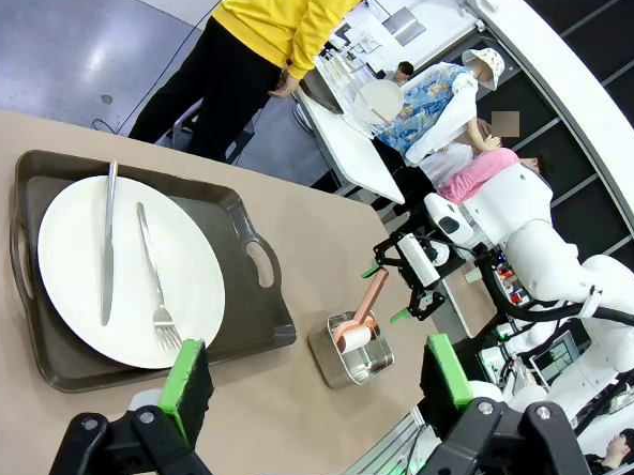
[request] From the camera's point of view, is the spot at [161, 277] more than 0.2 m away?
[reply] Yes
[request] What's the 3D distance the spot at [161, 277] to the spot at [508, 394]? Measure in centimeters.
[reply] About 206 cm
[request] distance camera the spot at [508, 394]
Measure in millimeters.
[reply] About 1867 mm
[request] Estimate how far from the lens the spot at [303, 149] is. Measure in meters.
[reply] About 3.19 m
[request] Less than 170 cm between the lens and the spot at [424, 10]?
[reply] No
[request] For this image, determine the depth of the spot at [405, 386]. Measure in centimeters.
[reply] About 81 cm
